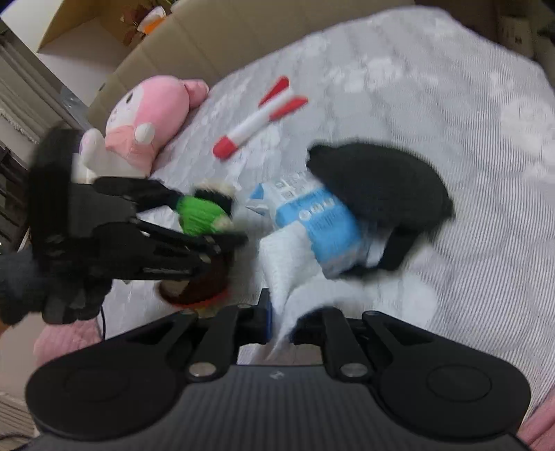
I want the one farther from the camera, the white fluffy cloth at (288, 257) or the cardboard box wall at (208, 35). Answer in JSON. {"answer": "cardboard box wall"}
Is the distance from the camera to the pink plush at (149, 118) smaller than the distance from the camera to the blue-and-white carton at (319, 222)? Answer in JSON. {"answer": false}
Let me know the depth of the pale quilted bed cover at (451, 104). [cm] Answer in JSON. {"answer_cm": 22.5}
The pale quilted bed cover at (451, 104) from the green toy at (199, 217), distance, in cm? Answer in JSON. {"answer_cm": 30.6}
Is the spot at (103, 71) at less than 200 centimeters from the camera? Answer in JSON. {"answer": true}
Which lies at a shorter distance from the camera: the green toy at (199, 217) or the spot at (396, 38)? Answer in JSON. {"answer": "green toy at (199, 217)"}
